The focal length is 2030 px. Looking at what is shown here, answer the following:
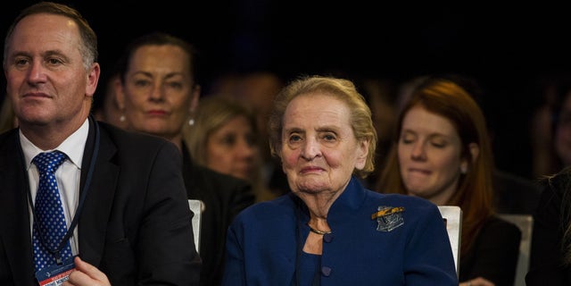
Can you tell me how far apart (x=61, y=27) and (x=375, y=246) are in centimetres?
136

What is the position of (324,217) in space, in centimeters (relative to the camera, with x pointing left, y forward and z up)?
(-14, 751, -28)

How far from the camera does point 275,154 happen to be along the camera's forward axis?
26.3 feet

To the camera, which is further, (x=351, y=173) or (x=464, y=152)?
(x=464, y=152)

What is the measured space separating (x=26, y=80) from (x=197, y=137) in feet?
16.1

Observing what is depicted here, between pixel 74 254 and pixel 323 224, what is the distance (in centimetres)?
98

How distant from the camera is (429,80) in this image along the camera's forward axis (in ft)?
32.7

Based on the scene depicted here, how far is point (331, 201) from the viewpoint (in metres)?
7.47

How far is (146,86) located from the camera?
10.2m

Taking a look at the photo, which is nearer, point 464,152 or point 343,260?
point 343,260

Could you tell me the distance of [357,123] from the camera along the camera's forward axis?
24.5 feet

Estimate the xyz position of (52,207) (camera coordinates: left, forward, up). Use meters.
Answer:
(0.81, 7.05, -0.22)

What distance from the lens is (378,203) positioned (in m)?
7.43

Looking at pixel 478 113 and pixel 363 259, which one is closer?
pixel 363 259

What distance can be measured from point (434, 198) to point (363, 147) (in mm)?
1967

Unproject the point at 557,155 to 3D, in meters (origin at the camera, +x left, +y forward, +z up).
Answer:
(-1.68, 12.57, -0.08)

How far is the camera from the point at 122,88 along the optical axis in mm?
10398

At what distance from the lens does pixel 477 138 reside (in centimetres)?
956

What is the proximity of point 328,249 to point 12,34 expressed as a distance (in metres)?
1.38

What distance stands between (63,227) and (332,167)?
1014 mm

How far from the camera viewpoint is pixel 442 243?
7.12m
